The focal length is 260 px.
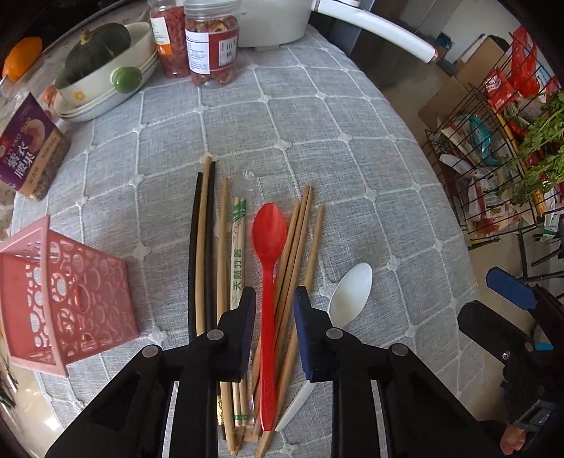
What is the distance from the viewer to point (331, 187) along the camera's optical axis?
0.645ft

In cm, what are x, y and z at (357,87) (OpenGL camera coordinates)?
(11.8, 21.7, -24.1)

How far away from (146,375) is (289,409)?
0.141 m

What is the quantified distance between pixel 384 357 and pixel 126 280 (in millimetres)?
187

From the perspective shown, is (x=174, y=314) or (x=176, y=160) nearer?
(x=174, y=314)

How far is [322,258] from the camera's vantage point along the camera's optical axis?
17.9cm

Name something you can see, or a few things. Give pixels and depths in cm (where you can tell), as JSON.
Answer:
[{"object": "white spoon", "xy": [353, 289], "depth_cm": 16.1}, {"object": "pink perforated basket", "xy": [88, 292]}, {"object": "red spoon", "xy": [270, 229], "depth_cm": 17.1}, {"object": "green squash", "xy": [98, 49]}, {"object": "nut jar", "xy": [32, 148]}]

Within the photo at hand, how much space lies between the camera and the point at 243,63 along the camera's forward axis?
0.224m

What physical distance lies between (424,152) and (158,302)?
1.988 feet

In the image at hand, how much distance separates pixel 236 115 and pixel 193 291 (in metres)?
0.180

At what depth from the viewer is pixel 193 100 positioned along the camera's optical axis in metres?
0.202

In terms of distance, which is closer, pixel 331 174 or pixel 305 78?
pixel 331 174

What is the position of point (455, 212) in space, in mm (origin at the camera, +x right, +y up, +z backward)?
(395, 55, -351)

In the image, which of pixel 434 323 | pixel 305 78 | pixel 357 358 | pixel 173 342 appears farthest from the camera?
pixel 305 78

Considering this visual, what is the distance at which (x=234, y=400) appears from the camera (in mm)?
131

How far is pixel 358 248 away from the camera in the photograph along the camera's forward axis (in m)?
0.185

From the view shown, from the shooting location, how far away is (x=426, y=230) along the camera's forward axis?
19.9cm

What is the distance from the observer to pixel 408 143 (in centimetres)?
22.8
